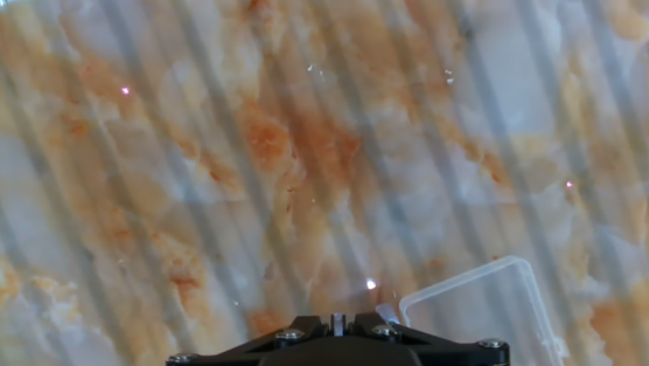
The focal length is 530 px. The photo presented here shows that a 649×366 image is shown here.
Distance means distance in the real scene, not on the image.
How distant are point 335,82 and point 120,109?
0.137m

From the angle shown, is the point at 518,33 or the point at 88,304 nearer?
the point at 518,33

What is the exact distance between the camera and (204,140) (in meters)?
0.341

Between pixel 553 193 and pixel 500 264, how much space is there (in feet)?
0.190

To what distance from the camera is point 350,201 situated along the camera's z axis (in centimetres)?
34.3

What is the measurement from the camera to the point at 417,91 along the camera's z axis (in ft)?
1.100

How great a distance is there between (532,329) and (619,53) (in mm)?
186

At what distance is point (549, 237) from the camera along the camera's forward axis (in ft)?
1.122

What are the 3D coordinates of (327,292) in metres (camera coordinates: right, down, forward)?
(0.002, 0.073, 0.349)

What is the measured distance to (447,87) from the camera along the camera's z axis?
33.5cm

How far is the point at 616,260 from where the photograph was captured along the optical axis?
34.2 cm

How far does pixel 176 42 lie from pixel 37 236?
0.507ft

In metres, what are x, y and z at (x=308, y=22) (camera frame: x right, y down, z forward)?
(-0.010, -0.100, 0.333)

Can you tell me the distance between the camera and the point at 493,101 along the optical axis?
0.335 m

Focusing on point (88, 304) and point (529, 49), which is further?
point (88, 304)

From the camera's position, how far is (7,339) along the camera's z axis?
1.169ft

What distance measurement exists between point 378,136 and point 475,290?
4.73 inches

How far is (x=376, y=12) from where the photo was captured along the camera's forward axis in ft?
1.086

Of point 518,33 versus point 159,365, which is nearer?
point 518,33

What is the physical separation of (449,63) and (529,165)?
0.274 ft

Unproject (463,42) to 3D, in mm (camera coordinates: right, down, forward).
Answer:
(88, -88, 332)
